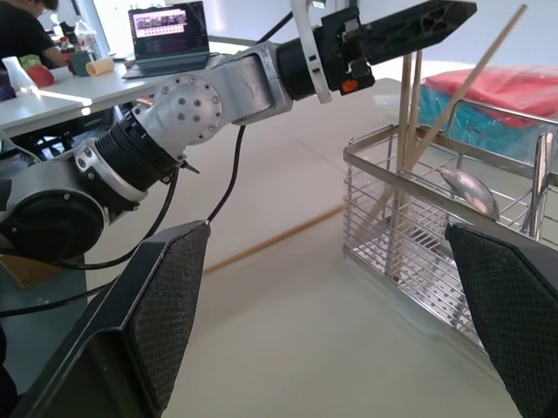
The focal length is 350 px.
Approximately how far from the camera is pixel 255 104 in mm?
274

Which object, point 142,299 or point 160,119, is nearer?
point 142,299

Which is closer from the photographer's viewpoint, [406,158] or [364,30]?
[364,30]

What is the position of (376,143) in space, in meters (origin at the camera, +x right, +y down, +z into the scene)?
(0.095, -0.062, 0.322)

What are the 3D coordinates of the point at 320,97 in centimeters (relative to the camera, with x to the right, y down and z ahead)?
(3.5, -8.8, 26.8)

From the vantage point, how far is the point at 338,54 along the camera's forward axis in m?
0.249

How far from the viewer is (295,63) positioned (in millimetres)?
264

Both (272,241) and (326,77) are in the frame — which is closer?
(326,77)

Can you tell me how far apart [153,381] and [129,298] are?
0.053 feet

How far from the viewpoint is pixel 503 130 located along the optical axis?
513 mm

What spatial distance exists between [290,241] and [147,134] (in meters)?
0.220

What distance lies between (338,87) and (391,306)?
0.214 m

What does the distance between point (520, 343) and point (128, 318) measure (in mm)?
75

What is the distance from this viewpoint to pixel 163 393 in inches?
2.65

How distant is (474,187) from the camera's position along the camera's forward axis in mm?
210

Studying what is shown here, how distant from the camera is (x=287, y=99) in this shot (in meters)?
0.278

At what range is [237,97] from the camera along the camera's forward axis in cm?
27.3

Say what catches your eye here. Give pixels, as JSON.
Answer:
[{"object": "metal spoon", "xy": [466, 191]}]
